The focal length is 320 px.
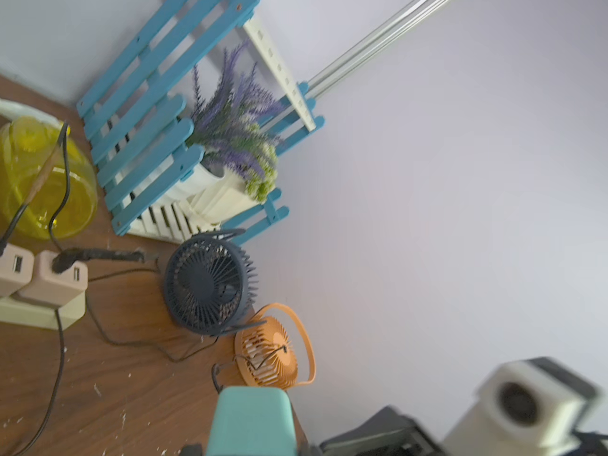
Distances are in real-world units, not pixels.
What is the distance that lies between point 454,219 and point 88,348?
65.2 centimetres

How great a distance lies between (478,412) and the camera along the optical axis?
0.201 meters

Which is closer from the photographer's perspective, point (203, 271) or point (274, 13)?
point (203, 271)

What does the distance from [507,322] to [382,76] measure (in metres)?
0.510

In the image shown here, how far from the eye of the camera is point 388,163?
0.724 metres

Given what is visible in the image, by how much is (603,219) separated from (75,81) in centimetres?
86.9

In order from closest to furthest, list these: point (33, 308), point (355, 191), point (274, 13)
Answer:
point (33, 308)
point (274, 13)
point (355, 191)

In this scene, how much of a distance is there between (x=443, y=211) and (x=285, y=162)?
34.6 cm

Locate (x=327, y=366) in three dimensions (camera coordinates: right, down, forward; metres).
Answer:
(0.047, 0.285, 0.688)

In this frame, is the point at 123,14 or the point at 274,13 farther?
the point at 274,13

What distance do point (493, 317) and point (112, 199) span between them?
672mm

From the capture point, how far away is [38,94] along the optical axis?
43.1 cm

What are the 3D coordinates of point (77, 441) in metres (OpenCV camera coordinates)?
(-0.213, 0.187, 0.248)

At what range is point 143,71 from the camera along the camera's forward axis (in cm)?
42.7

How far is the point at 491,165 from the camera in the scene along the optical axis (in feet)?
2.207

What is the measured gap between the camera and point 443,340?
0.646 m

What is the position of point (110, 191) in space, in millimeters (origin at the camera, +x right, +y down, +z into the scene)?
(-279, -50, 421)

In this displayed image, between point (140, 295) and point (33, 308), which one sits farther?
point (140, 295)

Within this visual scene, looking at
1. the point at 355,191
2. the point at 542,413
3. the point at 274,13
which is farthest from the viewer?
the point at 355,191

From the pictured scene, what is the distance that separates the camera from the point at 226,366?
50.9 cm

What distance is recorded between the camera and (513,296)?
634 mm

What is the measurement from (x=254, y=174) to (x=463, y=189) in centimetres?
40.8

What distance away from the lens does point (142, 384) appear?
1.129 feet
